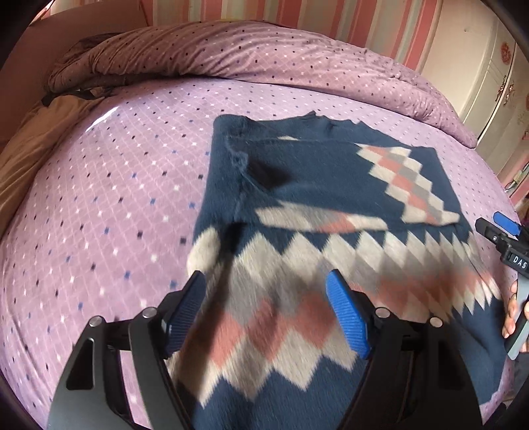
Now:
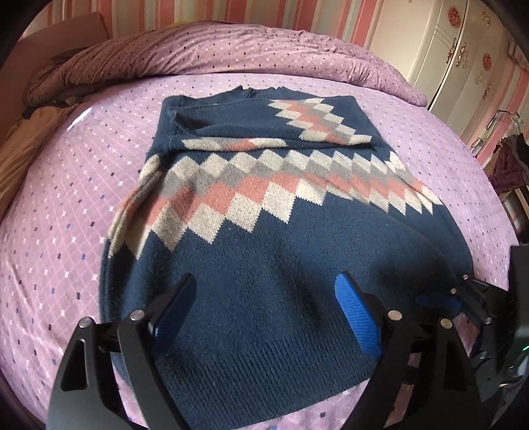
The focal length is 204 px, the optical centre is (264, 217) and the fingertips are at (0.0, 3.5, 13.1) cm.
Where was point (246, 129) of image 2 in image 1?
[343, 198]
